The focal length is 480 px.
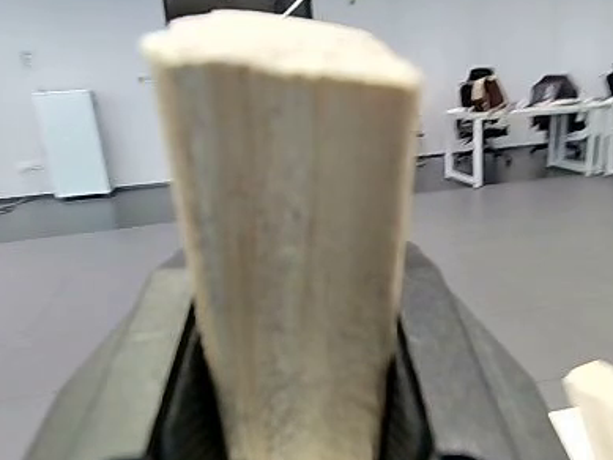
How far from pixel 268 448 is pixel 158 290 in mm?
27

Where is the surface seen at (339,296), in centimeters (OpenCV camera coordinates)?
(0.4, 0.8, 5.7)

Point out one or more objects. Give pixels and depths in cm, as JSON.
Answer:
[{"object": "leg", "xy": [287, 199], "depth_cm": 5.3}]

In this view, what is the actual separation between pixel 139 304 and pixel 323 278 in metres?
0.03

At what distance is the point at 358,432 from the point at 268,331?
21 millimetres

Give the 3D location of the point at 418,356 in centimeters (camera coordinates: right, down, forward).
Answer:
(1.4, 1.6, 5.8)

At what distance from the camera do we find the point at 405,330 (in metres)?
0.06

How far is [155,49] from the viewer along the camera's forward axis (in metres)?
0.05

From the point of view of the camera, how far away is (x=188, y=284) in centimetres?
7.0

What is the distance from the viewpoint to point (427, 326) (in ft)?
0.20

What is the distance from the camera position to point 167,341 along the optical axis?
61 mm

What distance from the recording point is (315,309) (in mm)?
58

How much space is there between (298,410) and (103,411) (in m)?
0.02

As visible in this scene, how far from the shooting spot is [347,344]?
0.06 m

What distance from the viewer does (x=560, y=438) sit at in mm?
53
